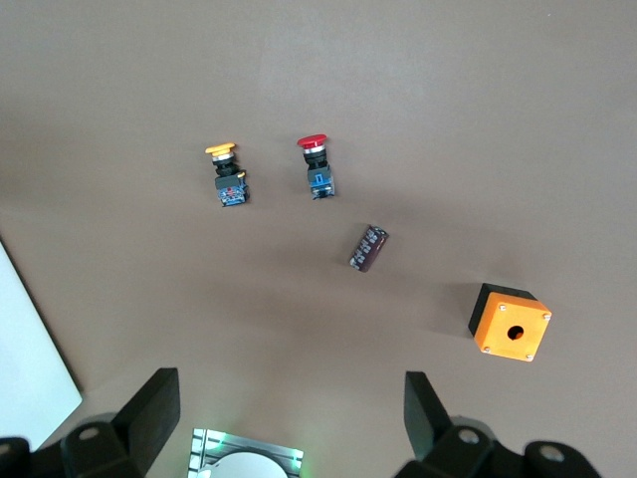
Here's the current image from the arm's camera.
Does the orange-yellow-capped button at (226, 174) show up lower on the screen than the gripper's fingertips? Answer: No.
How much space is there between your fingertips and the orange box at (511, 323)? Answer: 42.8 centimeters.
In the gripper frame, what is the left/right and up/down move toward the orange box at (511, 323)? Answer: 26.2 centimeters to the right and 8.7 centimeters down.
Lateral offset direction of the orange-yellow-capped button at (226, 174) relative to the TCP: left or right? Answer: Left.
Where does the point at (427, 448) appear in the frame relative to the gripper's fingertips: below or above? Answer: Below.
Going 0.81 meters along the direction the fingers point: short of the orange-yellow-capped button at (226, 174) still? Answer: No.
